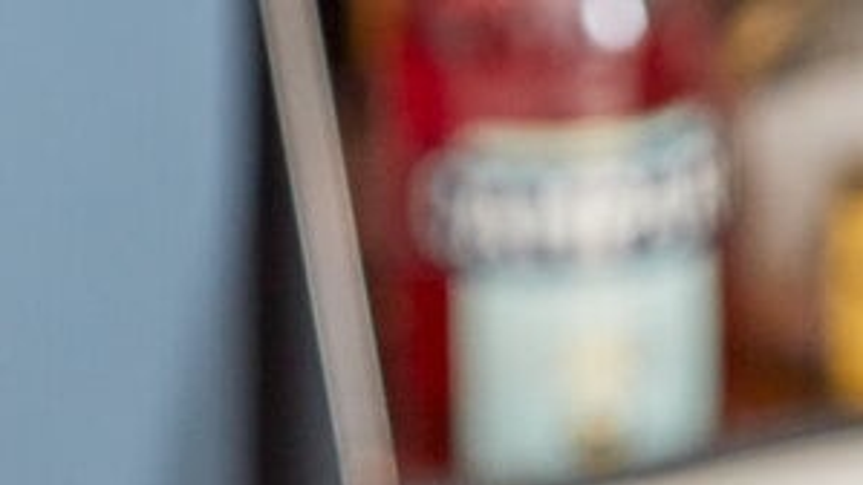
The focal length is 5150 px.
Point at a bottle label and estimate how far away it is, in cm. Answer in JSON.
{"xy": [581, 290], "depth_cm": 139.8}
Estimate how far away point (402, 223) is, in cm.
143.3
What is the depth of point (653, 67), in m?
1.415
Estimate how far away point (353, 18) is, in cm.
145.5
